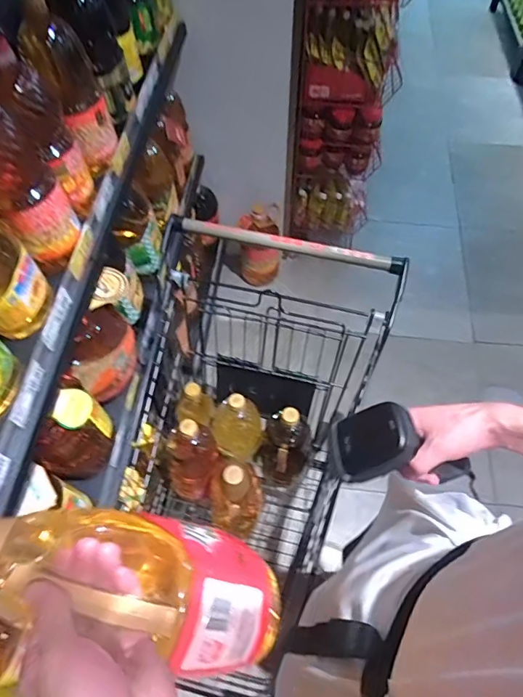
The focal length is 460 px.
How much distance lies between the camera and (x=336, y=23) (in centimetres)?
118.3

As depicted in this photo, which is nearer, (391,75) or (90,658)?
(90,658)

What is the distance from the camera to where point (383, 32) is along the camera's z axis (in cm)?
120.4

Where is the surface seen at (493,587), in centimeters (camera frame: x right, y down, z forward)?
(14.6, 15.0, 28.8)

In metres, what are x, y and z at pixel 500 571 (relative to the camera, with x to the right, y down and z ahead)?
(0.153, 0.143, 0.293)

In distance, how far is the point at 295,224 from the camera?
170.0 centimetres

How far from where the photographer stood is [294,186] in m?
1.580

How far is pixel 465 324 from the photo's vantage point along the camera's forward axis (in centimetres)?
168.6

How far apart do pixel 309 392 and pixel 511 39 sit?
7.451 feet

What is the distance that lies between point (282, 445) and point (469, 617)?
2.083 ft

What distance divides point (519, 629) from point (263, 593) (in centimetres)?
19.0

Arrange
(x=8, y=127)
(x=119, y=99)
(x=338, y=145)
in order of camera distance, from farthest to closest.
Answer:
(x=338, y=145) > (x=119, y=99) > (x=8, y=127)

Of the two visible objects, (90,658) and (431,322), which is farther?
(431,322)

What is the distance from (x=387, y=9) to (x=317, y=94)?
0.254 meters

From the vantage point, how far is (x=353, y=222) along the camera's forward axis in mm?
1688

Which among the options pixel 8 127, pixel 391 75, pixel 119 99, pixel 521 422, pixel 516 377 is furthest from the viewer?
pixel 516 377

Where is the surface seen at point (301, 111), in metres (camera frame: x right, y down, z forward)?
(0.117, -0.699, 1.346)

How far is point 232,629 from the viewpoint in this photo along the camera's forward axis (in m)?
0.331

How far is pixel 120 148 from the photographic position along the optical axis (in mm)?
853

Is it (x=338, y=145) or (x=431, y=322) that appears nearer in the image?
(x=338, y=145)

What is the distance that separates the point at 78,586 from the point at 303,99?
136.0cm

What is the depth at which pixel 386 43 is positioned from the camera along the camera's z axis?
1233 mm

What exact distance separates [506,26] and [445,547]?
2.624 metres
